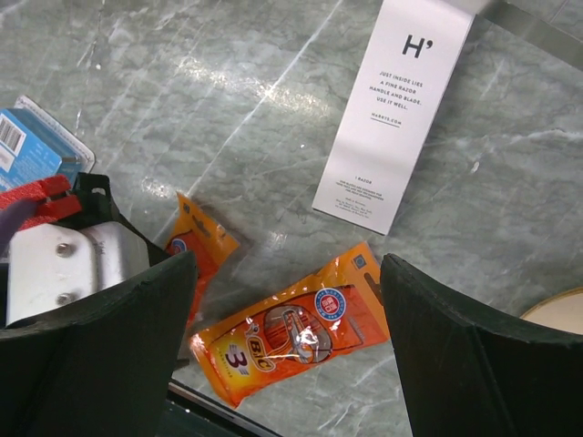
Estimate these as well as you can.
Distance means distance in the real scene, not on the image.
Point 498,404 and point 553,49 are 26 cm apart.
Point 201,86 lies at roughly 30 cm from the camera.
The image puts point 498,404 at a depth of 6 cm.
Seen from the camera, point 438,358 lies at a depth of 9 cm.
Point 74,308 appears at a camera distance of 9 cm.
The distance from the camera to point 322,271 is 28 cm.
From the lens, point 218,75 is about 29 cm away.
